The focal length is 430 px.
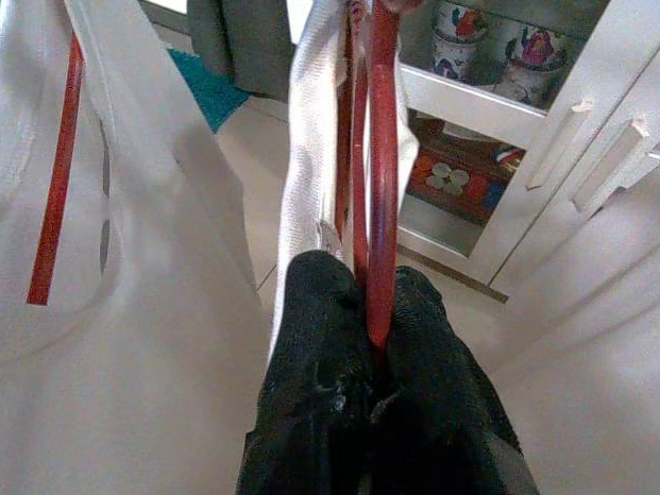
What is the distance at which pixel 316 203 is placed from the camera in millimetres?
129

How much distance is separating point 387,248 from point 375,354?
17 millimetres

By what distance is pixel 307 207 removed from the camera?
0.422 ft

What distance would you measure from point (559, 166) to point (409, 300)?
1.955ft

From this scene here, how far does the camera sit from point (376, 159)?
0.07 metres

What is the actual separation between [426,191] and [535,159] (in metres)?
0.37

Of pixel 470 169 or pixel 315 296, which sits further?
pixel 470 169

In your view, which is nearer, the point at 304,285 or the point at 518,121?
the point at 304,285

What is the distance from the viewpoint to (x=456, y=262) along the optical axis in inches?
35.05

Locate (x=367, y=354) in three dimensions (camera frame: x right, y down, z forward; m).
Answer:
(0.006, 0.017, 0.067)

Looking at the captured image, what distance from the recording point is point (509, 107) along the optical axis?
0.56 metres

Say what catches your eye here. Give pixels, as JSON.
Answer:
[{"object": "red plastic hanger", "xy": [382, 150]}]

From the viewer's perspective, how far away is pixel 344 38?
14.1cm

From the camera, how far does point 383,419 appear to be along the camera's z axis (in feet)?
0.21

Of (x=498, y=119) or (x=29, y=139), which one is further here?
(x=498, y=119)

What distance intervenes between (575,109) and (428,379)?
544 millimetres

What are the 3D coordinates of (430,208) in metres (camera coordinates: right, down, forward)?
(0.221, -0.085, 0.944)

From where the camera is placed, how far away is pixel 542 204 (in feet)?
2.12
